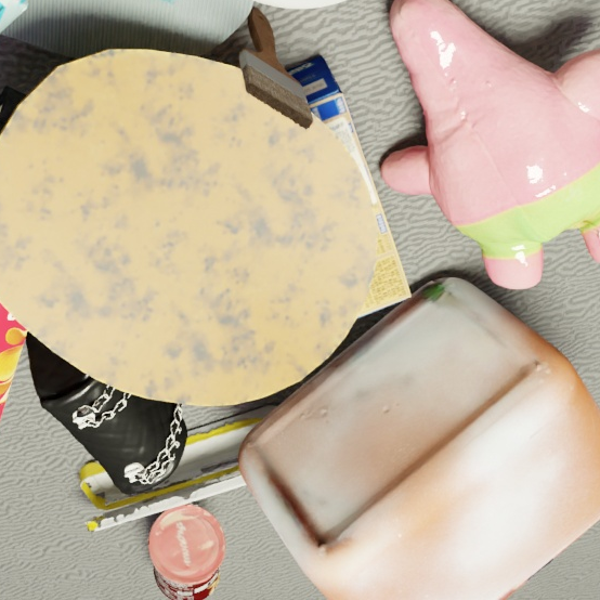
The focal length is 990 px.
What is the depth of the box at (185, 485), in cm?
92.7
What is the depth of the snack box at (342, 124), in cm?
73.2
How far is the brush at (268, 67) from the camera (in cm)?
60.3
